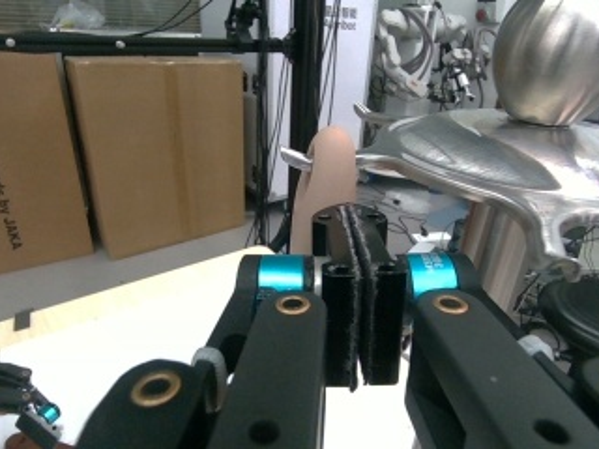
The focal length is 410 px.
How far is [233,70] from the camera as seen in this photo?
2.019 m

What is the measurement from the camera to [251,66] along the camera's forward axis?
221.7 cm

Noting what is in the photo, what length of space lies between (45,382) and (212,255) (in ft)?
5.238

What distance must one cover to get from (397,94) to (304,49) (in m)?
1.969

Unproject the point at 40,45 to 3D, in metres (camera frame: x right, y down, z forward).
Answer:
(-0.646, -0.446, 1.011)

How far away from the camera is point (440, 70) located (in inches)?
122.46

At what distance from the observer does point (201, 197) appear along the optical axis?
2.166 metres

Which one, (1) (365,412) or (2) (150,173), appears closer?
(1) (365,412)

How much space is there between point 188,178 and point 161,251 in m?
0.403

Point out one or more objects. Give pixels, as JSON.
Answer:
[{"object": "handle", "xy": [326, 176]}]

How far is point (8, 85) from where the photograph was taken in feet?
5.232

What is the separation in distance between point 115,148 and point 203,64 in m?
0.567

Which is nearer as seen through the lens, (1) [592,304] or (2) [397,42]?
(1) [592,304]

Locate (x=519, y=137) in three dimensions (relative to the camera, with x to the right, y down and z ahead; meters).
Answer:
(0.055, -0.022, 0.101)

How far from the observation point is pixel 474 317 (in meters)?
0.066

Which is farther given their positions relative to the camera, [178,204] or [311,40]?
[178,204]

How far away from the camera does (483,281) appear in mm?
123

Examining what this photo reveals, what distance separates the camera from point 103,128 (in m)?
1.767
